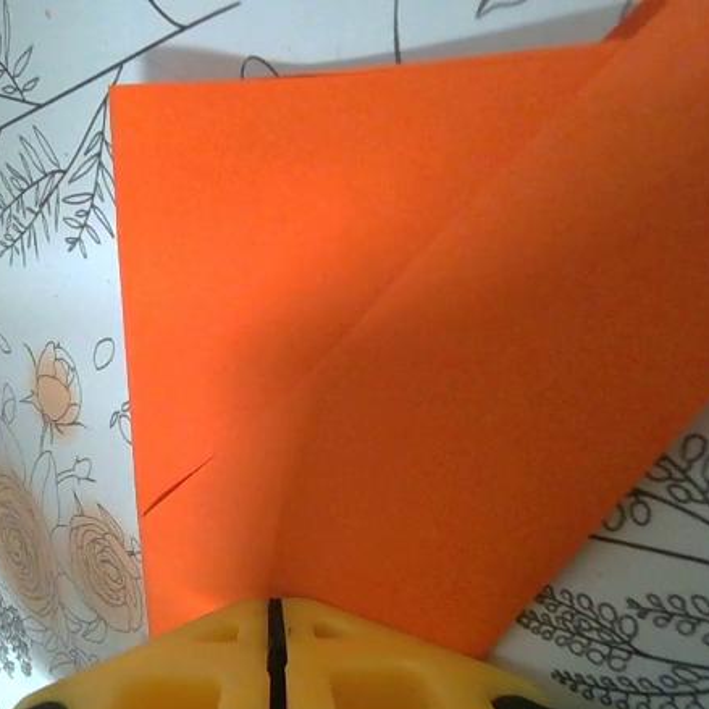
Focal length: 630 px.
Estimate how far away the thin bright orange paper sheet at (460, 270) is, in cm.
6.7
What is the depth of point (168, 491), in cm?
10.5
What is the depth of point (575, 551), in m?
0.062
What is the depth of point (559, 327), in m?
0.058
